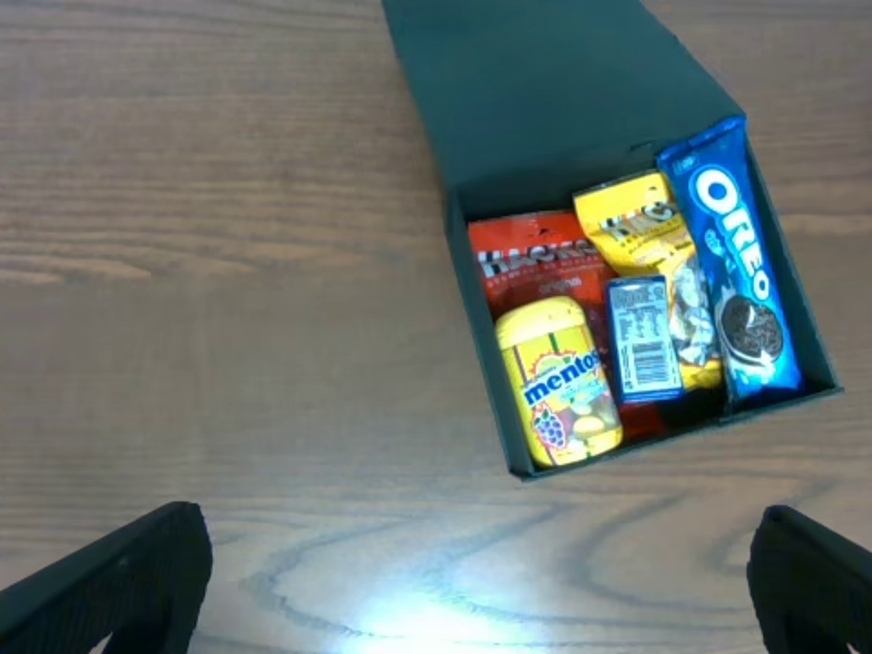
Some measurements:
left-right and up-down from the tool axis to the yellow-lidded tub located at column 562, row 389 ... 5 cm to the right; 10 cm down.
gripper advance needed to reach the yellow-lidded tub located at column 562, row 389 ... 21 cm.
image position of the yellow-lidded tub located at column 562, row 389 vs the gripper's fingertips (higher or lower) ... Higher.
